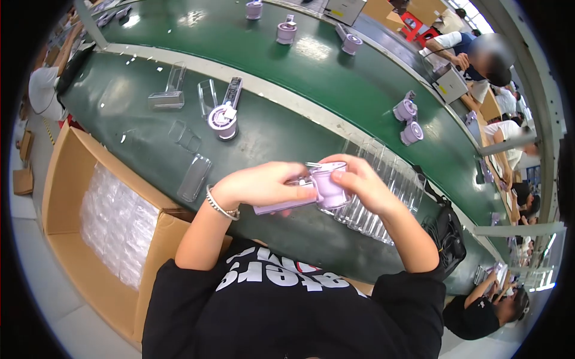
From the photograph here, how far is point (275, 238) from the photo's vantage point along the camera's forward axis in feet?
1.240

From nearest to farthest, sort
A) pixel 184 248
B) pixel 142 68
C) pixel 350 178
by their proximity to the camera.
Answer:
pixel 350 178, pixel 184 248, pixel 142 68

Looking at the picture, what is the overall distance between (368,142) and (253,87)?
1.036 feet

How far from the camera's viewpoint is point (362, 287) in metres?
0.405

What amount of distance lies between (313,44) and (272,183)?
504 millimetres

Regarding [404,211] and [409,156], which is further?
[409,156]

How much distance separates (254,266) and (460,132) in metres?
0.990

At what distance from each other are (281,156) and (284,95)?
0.157m

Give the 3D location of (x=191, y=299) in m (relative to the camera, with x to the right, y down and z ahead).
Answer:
(-0.135, 0.163, 0.183)

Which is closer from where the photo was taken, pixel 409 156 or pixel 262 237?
pixel 262 237

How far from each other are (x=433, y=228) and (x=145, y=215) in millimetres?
886

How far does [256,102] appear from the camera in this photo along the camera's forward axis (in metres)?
0.399

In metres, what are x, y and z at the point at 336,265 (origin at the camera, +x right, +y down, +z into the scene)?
(0.108, 0.203, 0.397)

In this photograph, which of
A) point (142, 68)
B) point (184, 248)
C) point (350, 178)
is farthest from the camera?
point (142, 68)

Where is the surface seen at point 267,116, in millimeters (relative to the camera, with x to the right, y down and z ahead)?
(-53, -145, 399)

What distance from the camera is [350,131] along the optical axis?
0.431 m

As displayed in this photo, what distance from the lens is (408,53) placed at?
58.9 cm

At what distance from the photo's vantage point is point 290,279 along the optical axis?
0.242m

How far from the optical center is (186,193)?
0.341 metres

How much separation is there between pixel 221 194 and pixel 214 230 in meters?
0.066

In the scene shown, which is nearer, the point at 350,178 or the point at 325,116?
the point at 350,178

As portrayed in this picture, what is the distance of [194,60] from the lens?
0.380 meters

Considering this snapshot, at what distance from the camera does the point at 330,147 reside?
0.423 metres
